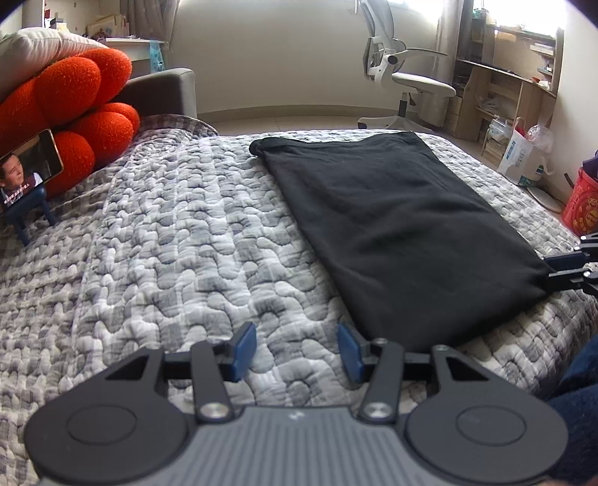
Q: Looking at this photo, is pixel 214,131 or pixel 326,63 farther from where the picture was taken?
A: Pixel 326,63
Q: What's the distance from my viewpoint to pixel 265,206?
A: Approx. 26.9 cm
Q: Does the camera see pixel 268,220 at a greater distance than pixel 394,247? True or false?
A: True
